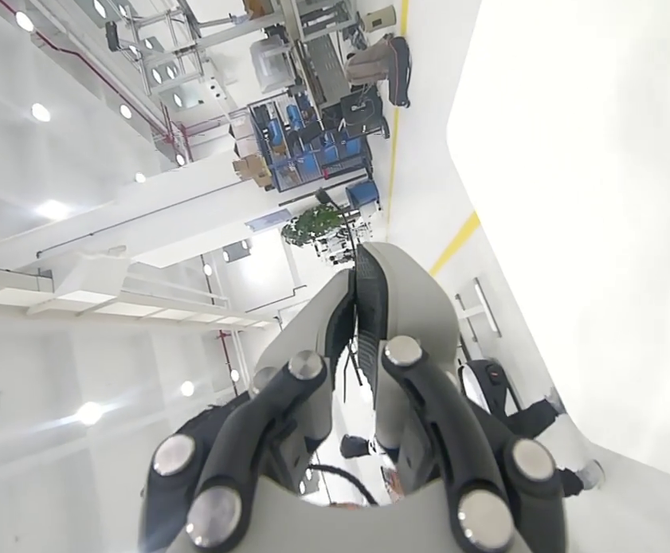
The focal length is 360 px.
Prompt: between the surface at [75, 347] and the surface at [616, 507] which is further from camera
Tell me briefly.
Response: The surface at [75, 347] is further.

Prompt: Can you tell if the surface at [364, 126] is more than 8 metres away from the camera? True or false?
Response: false

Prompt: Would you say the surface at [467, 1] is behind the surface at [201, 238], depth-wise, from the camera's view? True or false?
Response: false

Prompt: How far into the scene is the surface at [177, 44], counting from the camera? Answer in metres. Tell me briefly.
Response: 3.83 metres from the camera.

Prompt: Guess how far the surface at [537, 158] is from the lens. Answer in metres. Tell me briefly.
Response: That's 0.42 metres.

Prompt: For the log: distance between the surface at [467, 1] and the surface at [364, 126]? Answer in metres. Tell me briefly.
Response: About 2.36 metres, straight-line.

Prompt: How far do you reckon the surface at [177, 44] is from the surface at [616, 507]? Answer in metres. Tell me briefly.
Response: Just about 5.34 metres.

